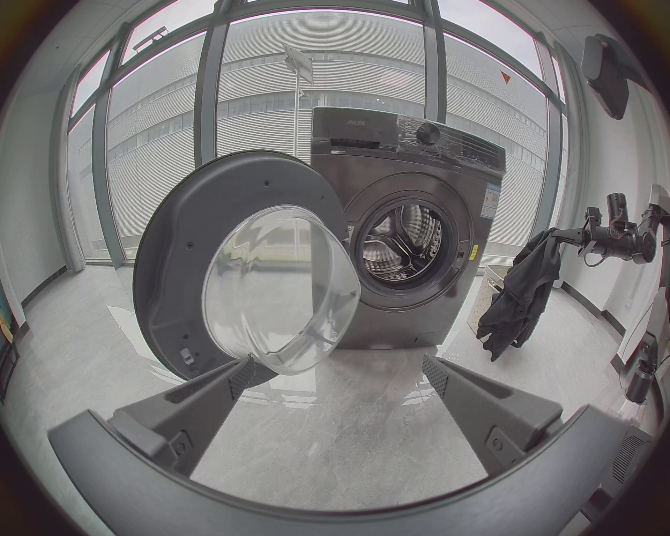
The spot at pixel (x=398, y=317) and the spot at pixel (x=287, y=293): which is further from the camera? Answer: The spot at pixel (x=398, y=317).
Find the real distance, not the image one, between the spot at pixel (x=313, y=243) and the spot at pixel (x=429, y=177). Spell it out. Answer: Thirty-eight centimetres.
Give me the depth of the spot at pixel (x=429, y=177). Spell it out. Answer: Forty-three centimetres.
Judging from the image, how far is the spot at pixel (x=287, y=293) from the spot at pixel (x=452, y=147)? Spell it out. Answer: Fifty-five centimetres.
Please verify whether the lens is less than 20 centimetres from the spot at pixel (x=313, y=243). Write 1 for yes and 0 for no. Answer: 0
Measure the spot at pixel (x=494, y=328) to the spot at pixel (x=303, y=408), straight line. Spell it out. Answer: Eighty-eight centimetres.
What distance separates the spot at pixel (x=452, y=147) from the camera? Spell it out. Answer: Thirty-eight centimetres.
